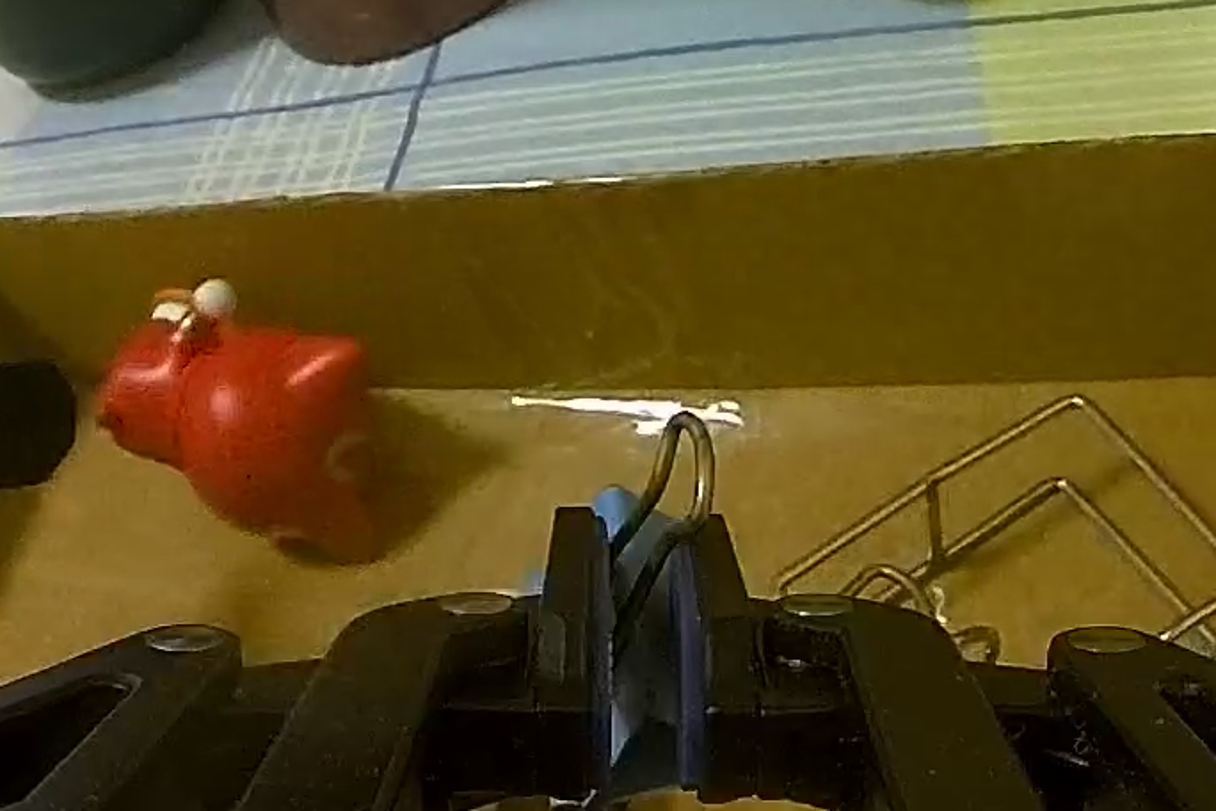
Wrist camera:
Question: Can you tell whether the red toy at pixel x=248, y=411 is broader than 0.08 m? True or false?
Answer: false

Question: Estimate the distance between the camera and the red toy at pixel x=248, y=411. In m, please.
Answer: 0.261 m

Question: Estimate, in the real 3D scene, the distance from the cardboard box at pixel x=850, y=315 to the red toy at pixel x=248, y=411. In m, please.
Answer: 0.123 m

